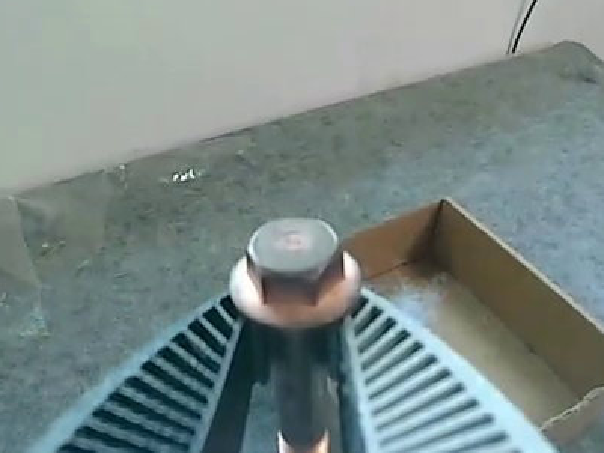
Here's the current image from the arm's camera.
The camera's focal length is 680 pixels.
The range from the camera to the bolt at (300, 265) is 0.106 metres.
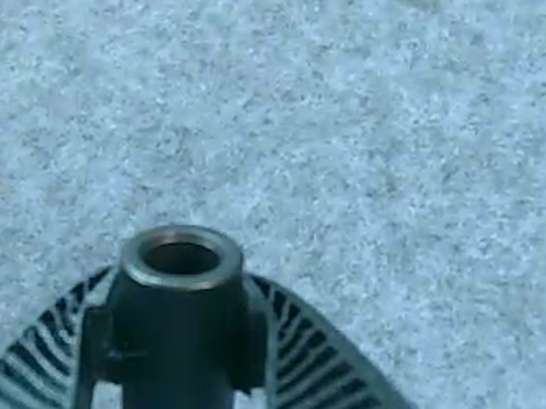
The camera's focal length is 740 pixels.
The range from the camera to the black sleeve at (175, 362) is 0.116 metres.
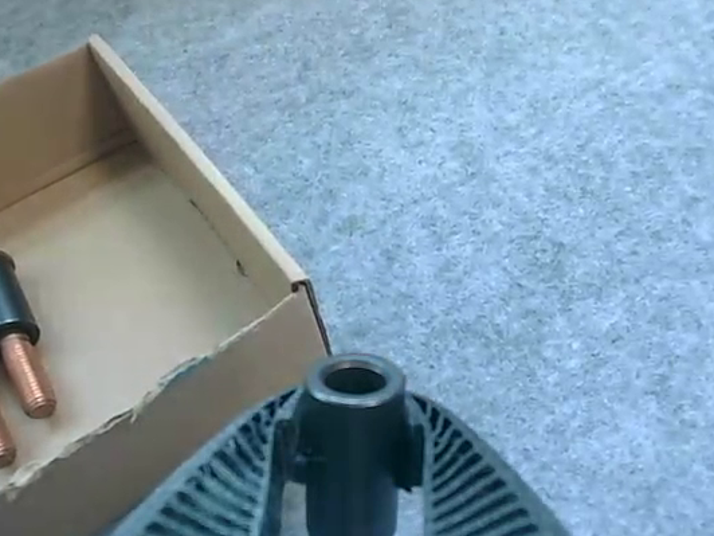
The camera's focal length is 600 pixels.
The range from the camera to the black sleeve at (350, 489) is 0.117 metres.
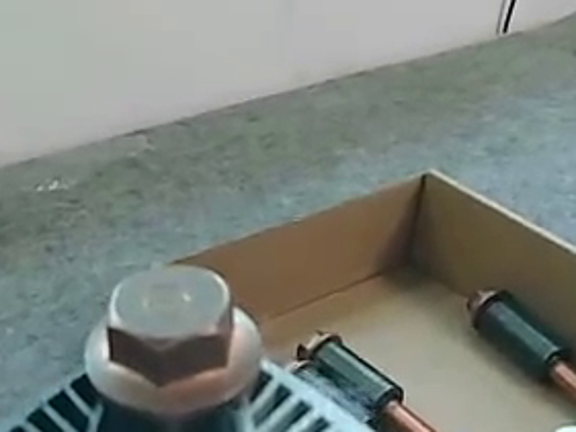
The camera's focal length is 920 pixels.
The range from the camera to the surface at (523, 301) is 0.493 metres.
